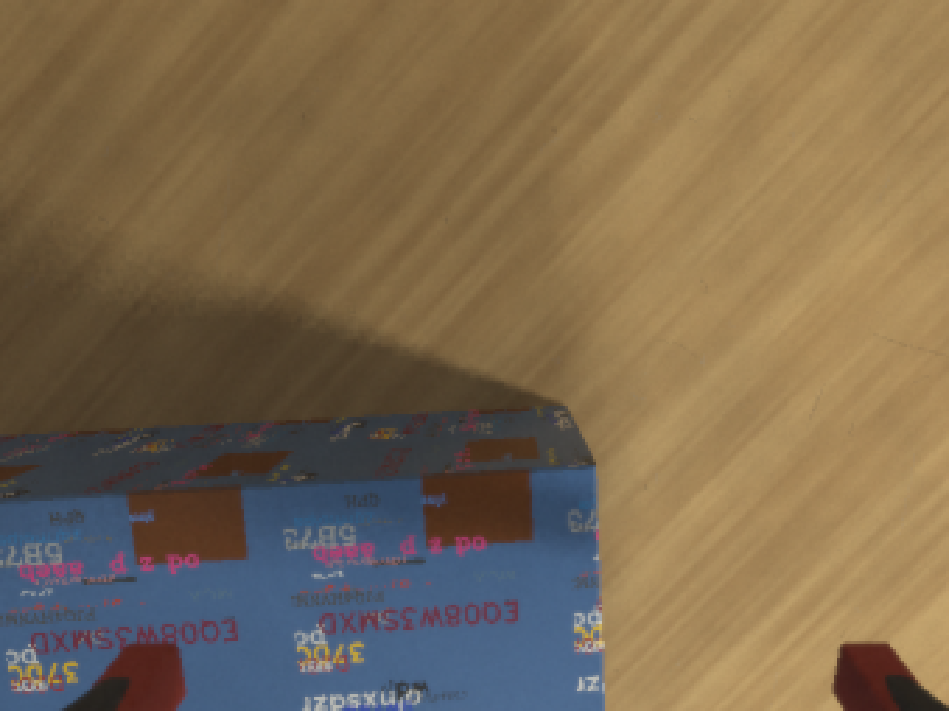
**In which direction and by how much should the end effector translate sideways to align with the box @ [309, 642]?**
Left by 1.7 inches.

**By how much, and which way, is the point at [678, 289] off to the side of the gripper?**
Right by 1.9 inches.

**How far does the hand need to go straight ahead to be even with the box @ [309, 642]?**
1.2 inches.

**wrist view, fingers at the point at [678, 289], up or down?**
Up.

